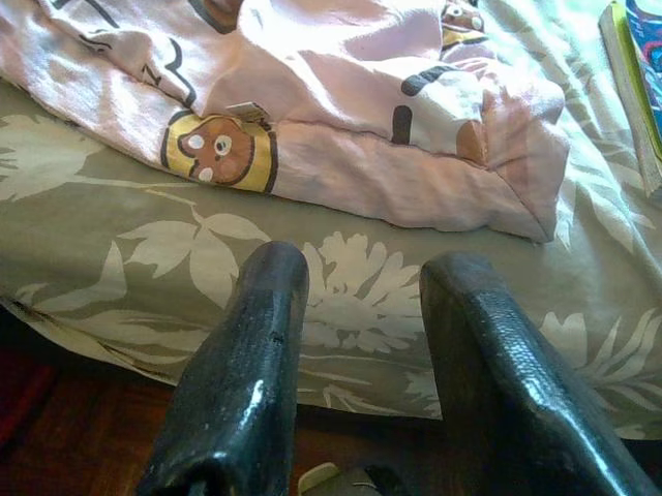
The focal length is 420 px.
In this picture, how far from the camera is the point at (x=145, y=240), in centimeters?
25.6 cm.
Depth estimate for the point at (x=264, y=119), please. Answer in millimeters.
244 mm.
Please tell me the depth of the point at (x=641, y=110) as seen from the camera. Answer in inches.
11.8 in.
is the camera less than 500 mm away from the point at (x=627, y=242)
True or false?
True.
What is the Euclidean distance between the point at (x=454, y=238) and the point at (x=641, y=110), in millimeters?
183 mm.
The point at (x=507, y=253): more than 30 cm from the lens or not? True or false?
False.
